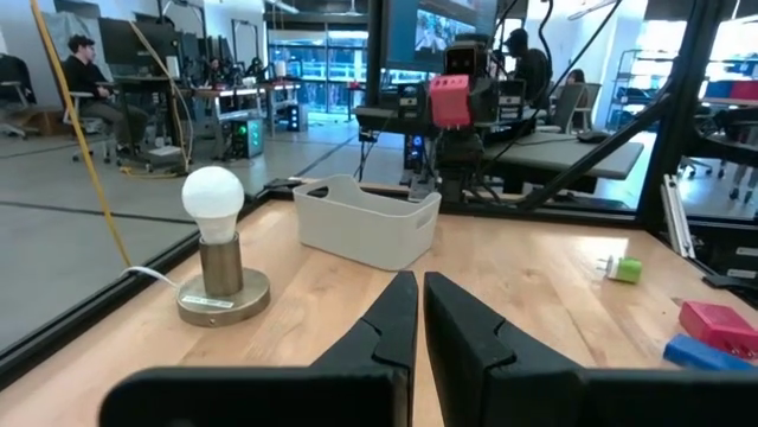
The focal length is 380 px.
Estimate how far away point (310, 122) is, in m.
5.17
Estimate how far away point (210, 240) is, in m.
0.40
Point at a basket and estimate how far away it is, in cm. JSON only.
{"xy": [370, 227], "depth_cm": 50.0}
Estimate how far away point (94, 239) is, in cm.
240.8
